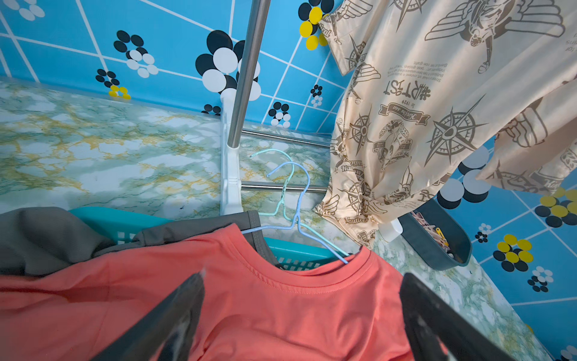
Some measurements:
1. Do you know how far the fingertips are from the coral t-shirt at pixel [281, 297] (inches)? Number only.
6.4
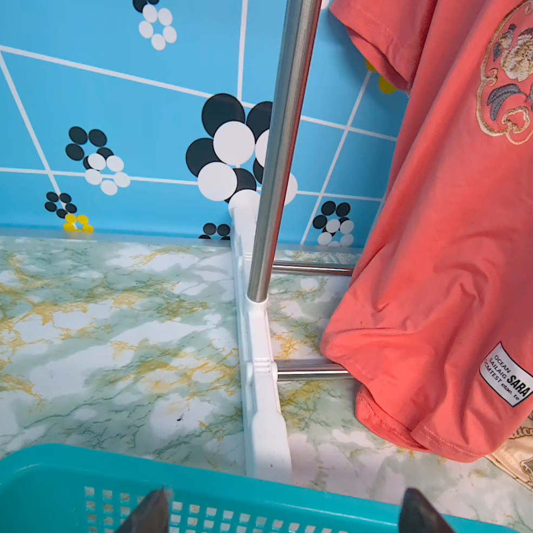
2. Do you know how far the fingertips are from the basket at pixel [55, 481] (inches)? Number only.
7.1
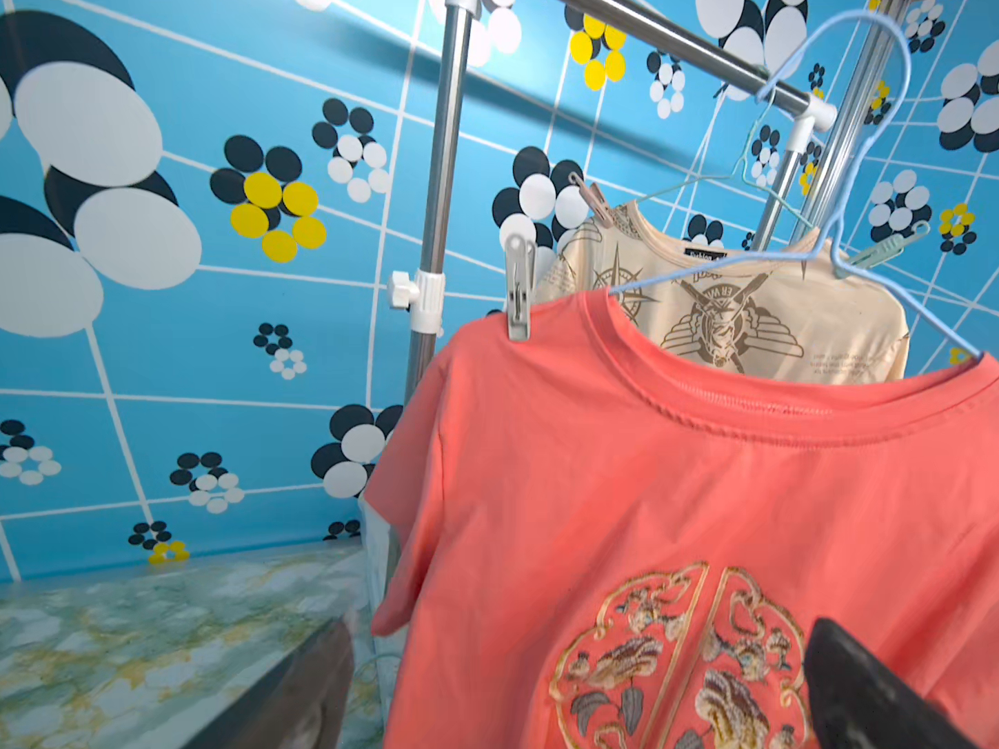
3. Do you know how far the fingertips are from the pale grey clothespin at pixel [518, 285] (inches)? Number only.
8.2
